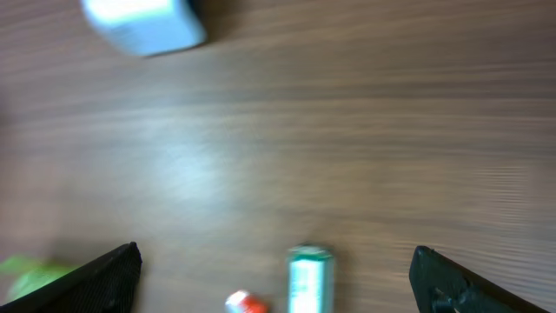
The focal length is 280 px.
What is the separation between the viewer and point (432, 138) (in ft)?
0.71

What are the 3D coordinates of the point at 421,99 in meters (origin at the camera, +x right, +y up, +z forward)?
(0.117, 0.045, 0.223)

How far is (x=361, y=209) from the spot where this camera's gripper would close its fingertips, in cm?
15.0

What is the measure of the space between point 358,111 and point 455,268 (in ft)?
0.58

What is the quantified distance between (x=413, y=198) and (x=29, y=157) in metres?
0.42

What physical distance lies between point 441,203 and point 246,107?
0.596 feet

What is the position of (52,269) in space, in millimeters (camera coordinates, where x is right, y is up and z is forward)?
(-225, -115, 282)

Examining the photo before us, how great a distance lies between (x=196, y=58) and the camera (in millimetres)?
287

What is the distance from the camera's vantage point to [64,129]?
32.8 centimetres

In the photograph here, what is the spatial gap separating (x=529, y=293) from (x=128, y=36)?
0.39 metres

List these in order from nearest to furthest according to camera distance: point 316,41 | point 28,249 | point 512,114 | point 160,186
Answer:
point 512,114
point 316,41
point 160,186
point 28,249

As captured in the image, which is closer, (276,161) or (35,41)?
(276,161)

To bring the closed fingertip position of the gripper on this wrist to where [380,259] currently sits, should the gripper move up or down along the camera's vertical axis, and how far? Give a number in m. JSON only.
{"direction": "down", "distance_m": 0.046}

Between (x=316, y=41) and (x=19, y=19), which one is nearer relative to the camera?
(x=316, y=41)

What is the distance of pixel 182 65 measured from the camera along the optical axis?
29.1cm

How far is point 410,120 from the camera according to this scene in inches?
8.81

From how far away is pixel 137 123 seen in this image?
29.9 cm

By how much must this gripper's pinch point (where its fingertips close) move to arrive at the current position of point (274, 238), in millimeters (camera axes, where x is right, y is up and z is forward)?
(0, -37, 149)

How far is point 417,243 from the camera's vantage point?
0.21m

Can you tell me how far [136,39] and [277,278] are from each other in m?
0.26

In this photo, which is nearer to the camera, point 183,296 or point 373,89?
point 373,89

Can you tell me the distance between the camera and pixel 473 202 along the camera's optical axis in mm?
205

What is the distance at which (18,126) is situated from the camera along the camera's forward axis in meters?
0.35

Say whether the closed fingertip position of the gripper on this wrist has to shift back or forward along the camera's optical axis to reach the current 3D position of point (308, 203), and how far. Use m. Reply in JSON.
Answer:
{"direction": "forward", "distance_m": 0.144}

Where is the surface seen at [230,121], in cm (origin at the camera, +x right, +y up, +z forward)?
(-4.2, 3.3, 26.9)

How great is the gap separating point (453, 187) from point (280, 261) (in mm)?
149

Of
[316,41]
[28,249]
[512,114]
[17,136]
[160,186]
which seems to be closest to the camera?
[512,114]
